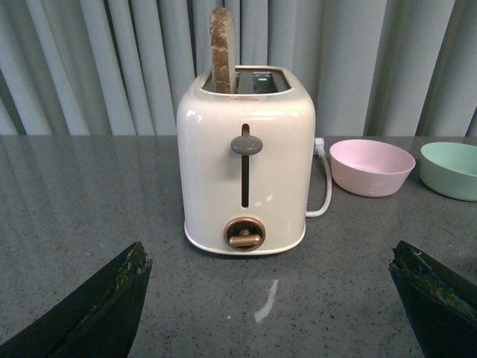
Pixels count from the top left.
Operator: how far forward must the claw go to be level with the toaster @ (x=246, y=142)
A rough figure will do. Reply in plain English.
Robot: Looks like 124 mm.
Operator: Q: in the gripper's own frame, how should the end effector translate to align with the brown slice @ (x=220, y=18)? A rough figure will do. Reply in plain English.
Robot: That's 25 mm to the left and 65 mm up.
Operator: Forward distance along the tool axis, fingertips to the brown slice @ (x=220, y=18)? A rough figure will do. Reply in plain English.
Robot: Estimated 243 mm.
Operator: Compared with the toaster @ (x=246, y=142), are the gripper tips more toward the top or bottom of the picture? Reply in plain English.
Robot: The gripper tips are closer to the bottom edge than the toaster @ (x=246, y=142).
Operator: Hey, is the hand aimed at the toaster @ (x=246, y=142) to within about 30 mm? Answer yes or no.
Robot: yes
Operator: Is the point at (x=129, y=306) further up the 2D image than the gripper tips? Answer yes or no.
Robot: No.
